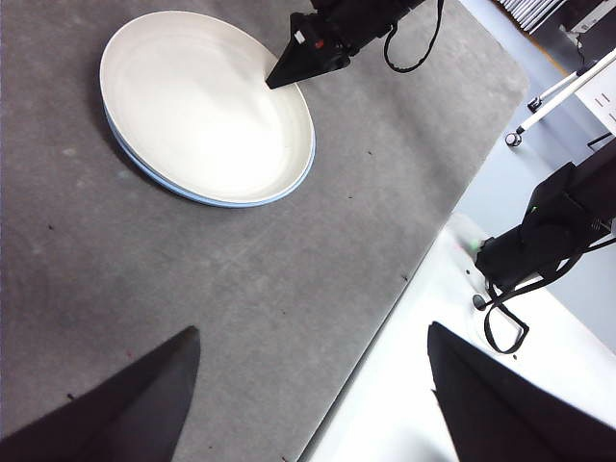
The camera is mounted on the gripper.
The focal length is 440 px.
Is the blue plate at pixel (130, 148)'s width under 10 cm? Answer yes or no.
no

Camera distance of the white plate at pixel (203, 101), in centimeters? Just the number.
43.7

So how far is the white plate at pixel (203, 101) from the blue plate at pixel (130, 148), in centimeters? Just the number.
11.0

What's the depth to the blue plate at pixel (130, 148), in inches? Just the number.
14.0

